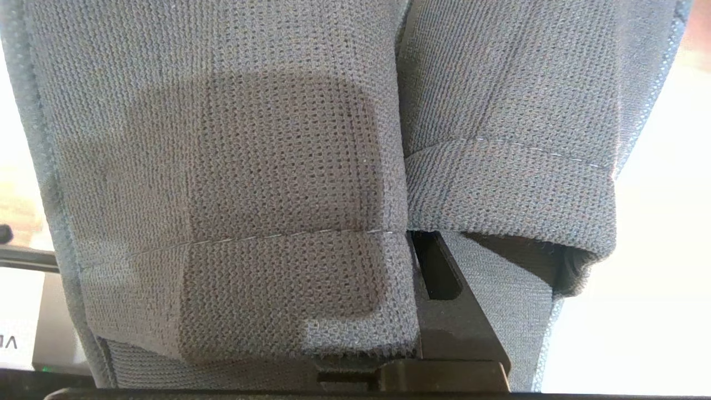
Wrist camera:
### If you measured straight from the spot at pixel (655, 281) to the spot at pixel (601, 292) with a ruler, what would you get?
10.4 cm

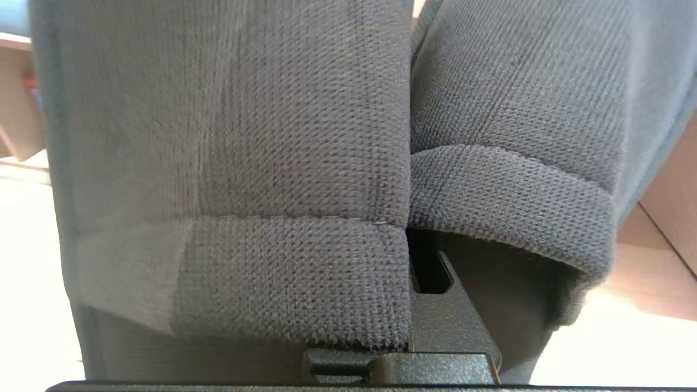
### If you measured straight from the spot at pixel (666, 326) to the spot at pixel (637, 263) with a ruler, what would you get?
21.6 cm

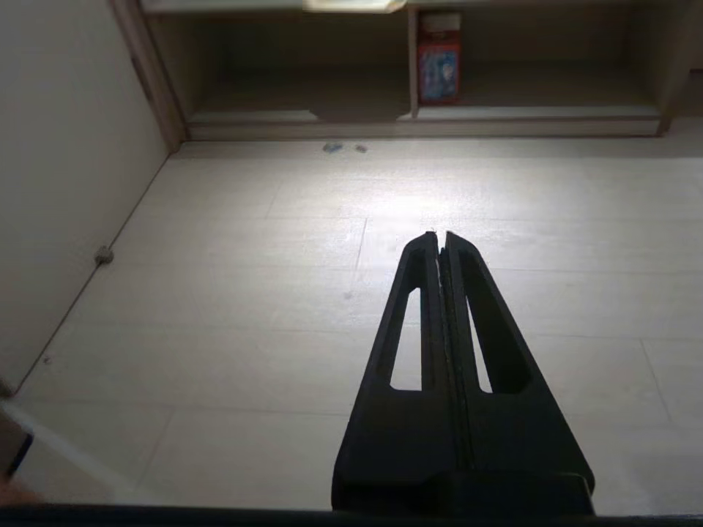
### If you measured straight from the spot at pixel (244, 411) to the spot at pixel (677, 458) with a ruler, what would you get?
76.2 cm

